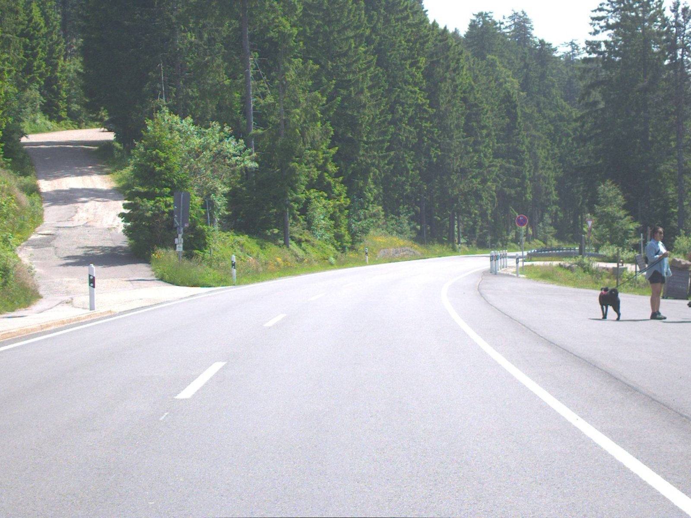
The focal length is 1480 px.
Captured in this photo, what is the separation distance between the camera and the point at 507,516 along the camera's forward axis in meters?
8.04

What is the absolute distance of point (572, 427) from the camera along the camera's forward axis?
38.6 feet

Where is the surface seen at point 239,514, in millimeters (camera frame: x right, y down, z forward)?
(-576, 1385, 8059)

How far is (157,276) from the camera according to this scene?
53.1 m

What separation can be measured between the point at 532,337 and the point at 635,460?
12291 mm

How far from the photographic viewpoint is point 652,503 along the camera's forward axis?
8608 millimetres

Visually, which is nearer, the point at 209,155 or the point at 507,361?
the point at 507,361

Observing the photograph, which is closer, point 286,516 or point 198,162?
point 286,516

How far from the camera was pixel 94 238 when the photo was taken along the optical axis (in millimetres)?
63240

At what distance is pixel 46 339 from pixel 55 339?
1.71ft

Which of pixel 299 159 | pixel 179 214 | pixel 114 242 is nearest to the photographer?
pixel 179 214

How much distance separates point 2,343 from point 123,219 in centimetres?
4890

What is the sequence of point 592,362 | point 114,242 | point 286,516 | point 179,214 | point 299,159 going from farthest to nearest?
1. point 299,159
2. point 114,242
3. point 179,214
4. point 592,362
5. point 286,516

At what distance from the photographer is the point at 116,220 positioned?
70.4 meters

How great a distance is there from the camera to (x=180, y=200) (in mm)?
58175

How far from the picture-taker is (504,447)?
10679 mm

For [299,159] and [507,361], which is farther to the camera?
[299,159]

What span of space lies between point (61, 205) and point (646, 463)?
2712 inches

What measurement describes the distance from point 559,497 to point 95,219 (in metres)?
63.2

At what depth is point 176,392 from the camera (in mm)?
14520

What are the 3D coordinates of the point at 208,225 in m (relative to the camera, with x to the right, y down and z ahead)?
(-5.48, -1.35, 59.06)

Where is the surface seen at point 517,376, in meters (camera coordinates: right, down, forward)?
(1.86, 1.27, 16.10)

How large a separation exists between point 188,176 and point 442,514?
170 ft
